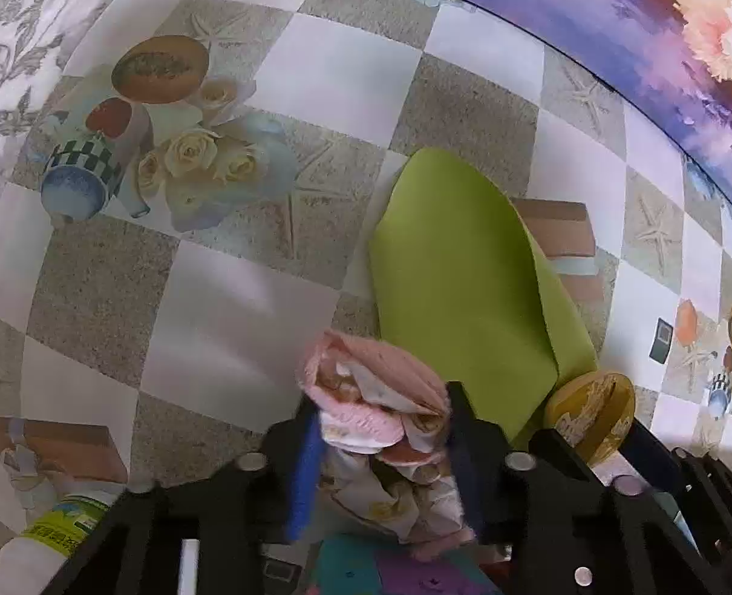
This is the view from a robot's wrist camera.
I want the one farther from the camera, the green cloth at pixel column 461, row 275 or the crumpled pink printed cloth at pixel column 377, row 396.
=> green cloth
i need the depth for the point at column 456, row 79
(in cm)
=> 15.2
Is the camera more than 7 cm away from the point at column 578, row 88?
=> Yep.
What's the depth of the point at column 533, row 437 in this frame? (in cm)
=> 13.5
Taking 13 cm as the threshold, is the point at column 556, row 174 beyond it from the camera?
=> Yep.
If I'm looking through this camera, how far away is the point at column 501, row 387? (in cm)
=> 13.8
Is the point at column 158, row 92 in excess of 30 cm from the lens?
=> Nope.
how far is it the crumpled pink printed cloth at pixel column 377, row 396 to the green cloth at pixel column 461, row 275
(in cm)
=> 6.2
